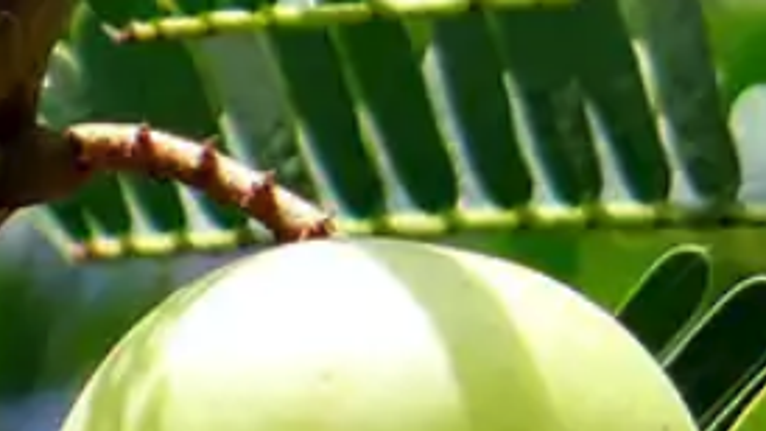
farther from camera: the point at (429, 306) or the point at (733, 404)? The point at (733, 404)
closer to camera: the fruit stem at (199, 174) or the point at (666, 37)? The fruit stem at (199, 174)
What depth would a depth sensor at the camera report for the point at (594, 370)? 19.9 centimeters
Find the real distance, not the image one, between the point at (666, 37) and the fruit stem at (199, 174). 6.3 centimeters
